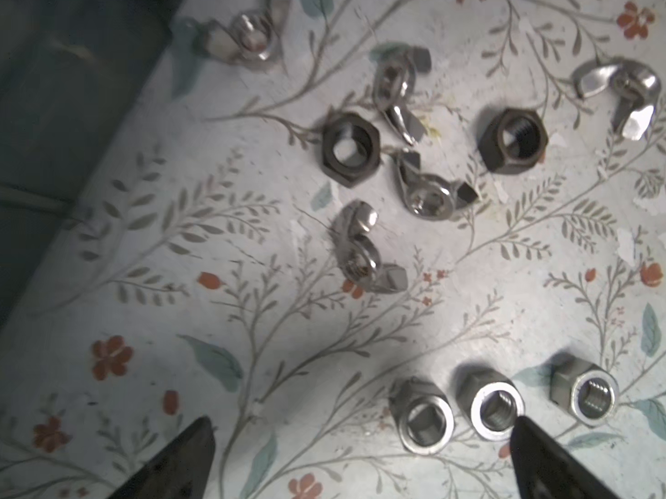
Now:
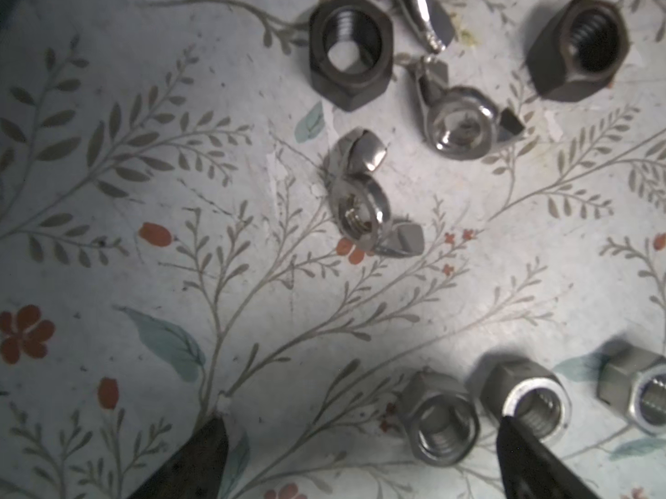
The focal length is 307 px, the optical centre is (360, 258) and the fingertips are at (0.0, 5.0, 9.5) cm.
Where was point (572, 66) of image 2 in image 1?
[507, 154]
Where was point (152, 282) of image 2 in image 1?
[206, 316]
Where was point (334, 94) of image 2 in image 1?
[338, 178]
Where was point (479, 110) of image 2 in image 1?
[441, 190]
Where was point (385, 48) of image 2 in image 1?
[375, 149]
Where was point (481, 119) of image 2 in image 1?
[442, 195]
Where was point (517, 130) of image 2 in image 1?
[471, 198]
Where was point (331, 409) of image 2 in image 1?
[340, 412]
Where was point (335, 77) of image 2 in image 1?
[339, 169]
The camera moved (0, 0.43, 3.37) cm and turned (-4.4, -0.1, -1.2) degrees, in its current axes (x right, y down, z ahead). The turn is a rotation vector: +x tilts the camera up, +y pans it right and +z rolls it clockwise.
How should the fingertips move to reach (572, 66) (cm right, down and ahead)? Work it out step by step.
Same point in image 1: (507, 154)
Lens distortion: small
With the camera's turn undone = (507, 154) rotated by (4.4, 0.1, 1.2) degrees = (514, 130)
Disparity in y = 130 − 66 = 64 px
Pixels from centre = 130 − 258 = -128 px
Depth = (focal length × move down − pixels from centre × move ahead) / disparity = (307 × 0.43 − (-128) × 3.37) / 64 = (132.01 − (-431.36)) / 64 = 563.37 / 64 = 8.8 cm
Right of the camera ≈ 6.1 cm
Down from the camera ≈ -5.2 cm
Offset = (right, down, depth) − fingertips = (6.1, -5.2, 8.8) − (0.0, 5.0, 9.5) = (6.1, -10.2, -0.7) cm
If I closed now, would that point be between the fingertips? no
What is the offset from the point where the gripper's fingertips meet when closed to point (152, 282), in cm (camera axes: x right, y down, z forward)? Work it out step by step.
Same point in image 1: (206, 316)
Lens distortion: small
With the camera's turn undone = (206, 316) rotated by (4.4, 0.1, 1.2) degrees = (207, 289)
Disparity in x = 207 − 152 = 55 px
Pixels from centre = 207 − 360 = -153 px
Depth = (focal length × move right − pixels from centre × move ahead) / disparity = (307 × 0 − (-153) × 3.37) / 55 = (0 − (-515.61)) / 55 = 515.61 / 55 = 9.4 cm
Right of the camera = (x − centre x) × depth / focal length = (152 − 360) × 9.4 / 307 = -6.4 cm
Down from the camera = (y − centre y) × depth / focal length = (282 − 258) × 9.4 / 307 = 0.7 cm
Offset = (right, down, depth) − fingertips = (-6.4, 0.7, 9.4) − (0.0, 5.0, 9.5) = (-6.4, -4.3, -0.1) cm
If I closed now, would that point be between the fingertips? no
